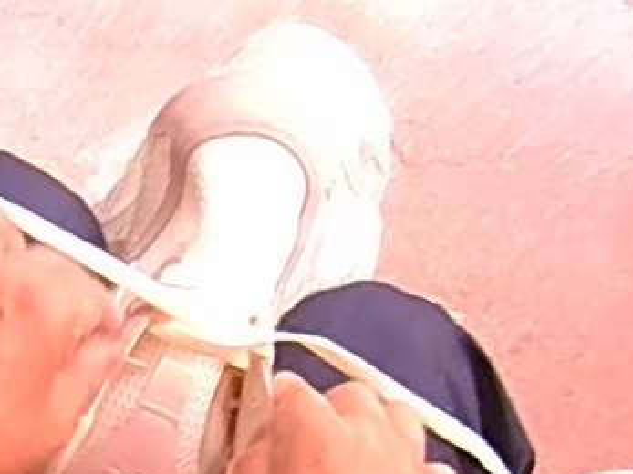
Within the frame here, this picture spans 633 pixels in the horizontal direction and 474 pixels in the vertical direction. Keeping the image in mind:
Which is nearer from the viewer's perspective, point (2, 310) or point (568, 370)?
point (2, 310)

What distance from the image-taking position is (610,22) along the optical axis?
1.025 metres

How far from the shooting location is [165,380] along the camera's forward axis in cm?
41.6

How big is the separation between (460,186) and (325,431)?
613 mm

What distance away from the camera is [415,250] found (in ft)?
3.115

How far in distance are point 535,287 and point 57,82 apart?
1.399ft

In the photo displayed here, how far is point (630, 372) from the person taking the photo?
94.3 cm

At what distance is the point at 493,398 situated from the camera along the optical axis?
1.643 feet

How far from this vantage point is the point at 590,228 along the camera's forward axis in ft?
3.180

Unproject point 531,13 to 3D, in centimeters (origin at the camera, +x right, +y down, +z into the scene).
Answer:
(17.9, -19.0, 101.7)

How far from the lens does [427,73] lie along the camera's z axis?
0.990 metres

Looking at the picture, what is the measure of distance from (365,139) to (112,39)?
46.5cm

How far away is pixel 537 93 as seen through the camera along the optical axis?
100.0cm

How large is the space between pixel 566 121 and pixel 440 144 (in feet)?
0.351

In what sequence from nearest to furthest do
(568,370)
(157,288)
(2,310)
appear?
(2,310), (157,288), (568,370)

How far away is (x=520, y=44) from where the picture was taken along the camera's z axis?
1.008m

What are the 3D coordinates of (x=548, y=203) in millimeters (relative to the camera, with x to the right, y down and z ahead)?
(186, -27, 970)

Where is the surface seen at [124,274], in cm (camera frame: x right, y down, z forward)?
(-7.1, 1.4, 41.6)

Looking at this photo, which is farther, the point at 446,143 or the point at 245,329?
the point at 446,143

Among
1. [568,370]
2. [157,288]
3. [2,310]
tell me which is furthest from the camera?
[568,370]

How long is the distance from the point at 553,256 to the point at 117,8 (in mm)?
417

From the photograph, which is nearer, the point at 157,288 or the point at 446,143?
the point at 157,288

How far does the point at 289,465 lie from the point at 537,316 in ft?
1.980
